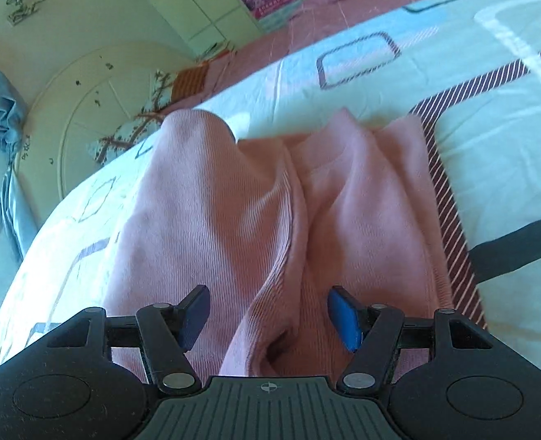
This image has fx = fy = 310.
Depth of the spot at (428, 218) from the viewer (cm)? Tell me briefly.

Measured from the camera, the spot at (428, 218) is 16.7 cm away.

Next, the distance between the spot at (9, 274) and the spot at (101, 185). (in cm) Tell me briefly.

The spot at (101, 185) lies at a distance from the spot at (9, 274) of about 76.4 cm.

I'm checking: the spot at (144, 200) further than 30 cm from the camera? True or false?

false

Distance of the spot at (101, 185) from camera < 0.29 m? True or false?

false

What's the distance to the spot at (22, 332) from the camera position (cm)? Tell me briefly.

The camera is separated from the spot at (22, 332) by 46.1 cm.

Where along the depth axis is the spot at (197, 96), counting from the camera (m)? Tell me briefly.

Seen from the camera, the spot at (197, 96) lies at a depth of 1.576 m.

